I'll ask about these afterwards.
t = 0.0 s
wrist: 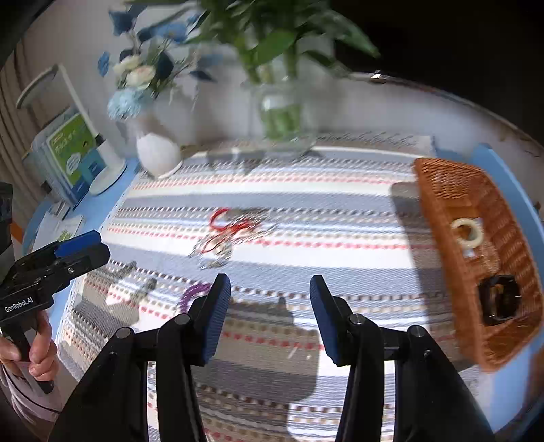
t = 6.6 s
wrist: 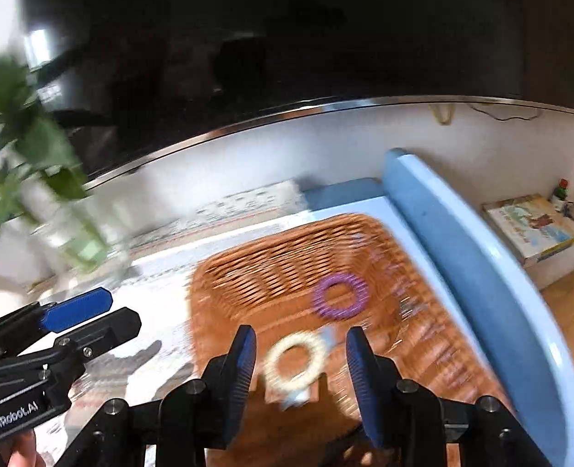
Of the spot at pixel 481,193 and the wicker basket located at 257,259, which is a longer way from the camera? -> The spot at pixel 481,193.
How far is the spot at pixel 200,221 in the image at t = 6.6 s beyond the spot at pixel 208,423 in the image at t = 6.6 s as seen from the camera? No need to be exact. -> 36 cm.
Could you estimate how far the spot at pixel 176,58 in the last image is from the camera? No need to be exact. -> 20 cm.
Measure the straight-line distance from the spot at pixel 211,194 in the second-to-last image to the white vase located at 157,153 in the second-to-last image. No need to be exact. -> 16 cm.
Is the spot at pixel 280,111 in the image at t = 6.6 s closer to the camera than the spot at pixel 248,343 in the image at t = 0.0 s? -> No.
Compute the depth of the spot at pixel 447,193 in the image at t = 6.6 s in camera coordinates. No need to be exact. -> 25 cm.
